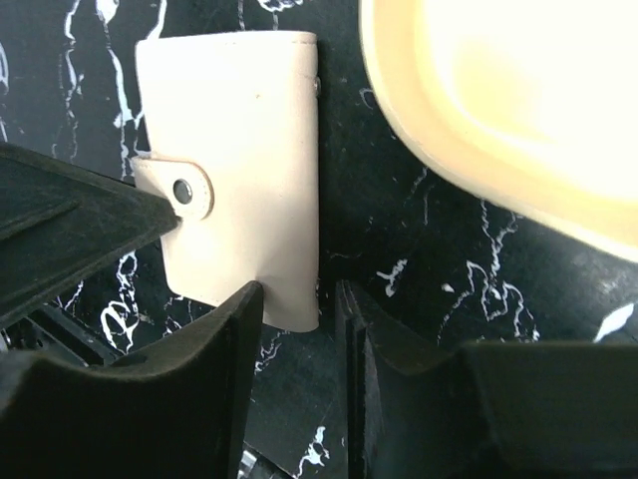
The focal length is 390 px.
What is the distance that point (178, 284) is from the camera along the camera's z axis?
0.175 meters

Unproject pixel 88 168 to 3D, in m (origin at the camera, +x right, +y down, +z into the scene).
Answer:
(-0.117, -0.038, 0.196)

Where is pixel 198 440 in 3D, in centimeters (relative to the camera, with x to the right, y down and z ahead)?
(-2.2, 3.5, 6.9)

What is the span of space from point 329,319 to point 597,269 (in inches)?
3.70

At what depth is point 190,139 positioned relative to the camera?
0.141m

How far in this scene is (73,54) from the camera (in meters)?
0.176

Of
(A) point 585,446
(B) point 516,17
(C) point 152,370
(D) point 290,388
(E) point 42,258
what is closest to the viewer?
(A) point 585,446

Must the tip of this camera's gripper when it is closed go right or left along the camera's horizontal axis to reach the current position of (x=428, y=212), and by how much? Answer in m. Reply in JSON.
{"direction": "right", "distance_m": 0.044}

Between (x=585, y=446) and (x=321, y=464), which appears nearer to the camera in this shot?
(x=585, y=446)

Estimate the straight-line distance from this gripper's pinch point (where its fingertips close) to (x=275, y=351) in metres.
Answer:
0.046

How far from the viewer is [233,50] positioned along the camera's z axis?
12.1 cm

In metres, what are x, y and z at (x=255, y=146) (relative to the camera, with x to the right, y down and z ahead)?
(-0.021, -0.032, 0.130)

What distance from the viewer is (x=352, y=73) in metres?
0.127

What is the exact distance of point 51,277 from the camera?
0.126 meters

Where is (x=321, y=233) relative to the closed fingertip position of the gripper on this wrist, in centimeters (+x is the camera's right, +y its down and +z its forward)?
(0.9, -2.1, 0.1)

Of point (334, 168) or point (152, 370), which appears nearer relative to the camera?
point (152, 370)

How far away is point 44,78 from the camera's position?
0.189 m

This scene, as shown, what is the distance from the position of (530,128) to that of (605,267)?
0.152ft

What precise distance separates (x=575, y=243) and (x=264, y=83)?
0.345 ft

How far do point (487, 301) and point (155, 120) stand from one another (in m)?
0.136

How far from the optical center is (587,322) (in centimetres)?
12.0

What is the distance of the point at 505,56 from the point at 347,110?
49 mm

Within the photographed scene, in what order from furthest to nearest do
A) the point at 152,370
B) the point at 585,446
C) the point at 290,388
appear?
the point at 290,388, the point at 152,370, the point at 585,446

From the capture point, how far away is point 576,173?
0.357 ft

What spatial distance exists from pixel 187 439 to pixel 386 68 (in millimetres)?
80

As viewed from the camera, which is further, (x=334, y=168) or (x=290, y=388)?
(x=290, y=388)

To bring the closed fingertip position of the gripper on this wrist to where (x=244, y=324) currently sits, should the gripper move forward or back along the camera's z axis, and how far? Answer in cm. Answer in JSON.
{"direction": "back", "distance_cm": 3.5}
